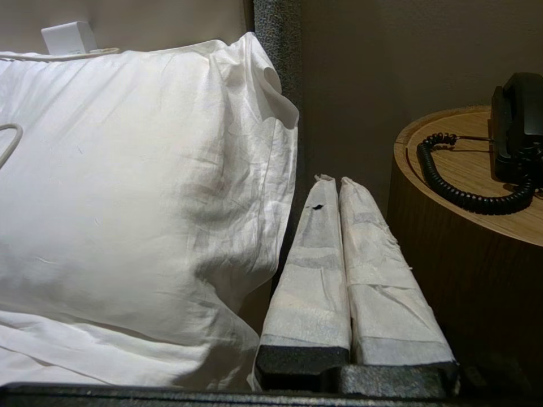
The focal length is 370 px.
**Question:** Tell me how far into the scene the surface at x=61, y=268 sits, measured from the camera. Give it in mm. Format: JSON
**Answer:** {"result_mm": 292}

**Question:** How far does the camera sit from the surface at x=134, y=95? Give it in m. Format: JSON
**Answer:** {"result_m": 0.419}

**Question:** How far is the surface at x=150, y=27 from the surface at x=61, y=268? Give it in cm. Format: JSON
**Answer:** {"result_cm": 38.6}

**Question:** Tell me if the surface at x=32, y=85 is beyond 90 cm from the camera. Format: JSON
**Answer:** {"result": false}

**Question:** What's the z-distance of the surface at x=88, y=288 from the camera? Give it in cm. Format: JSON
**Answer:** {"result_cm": 28.7}

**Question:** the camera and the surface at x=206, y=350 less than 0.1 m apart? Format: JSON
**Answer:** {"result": false}

